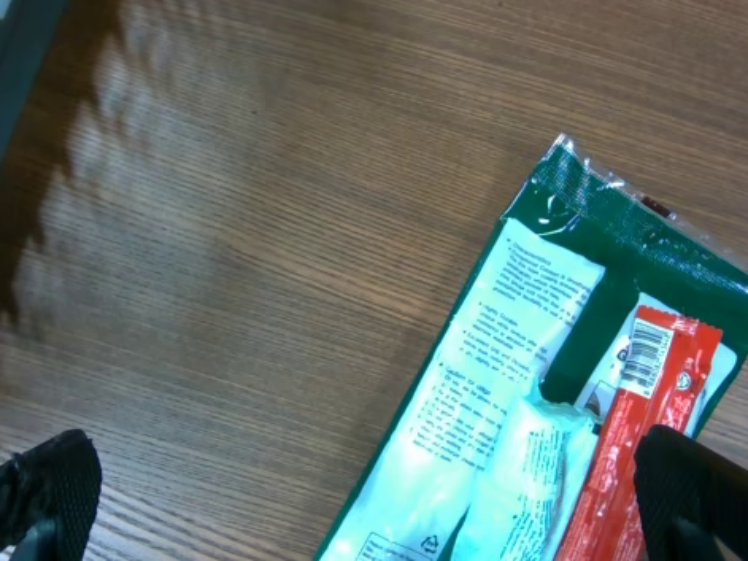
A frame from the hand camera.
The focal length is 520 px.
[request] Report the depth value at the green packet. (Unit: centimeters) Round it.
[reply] 25 cm
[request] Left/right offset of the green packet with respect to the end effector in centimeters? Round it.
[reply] 11 cm right
